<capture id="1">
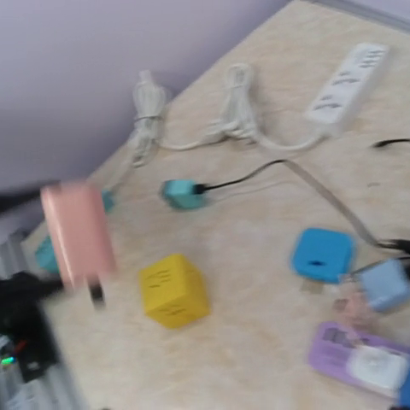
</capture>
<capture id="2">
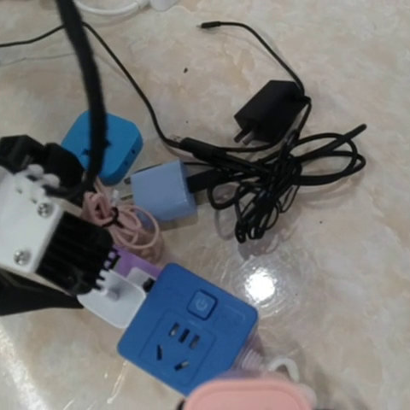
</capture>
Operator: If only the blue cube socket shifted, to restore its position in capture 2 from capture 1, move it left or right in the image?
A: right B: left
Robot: B: left
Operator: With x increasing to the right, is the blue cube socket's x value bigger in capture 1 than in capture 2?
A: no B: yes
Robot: B: yes
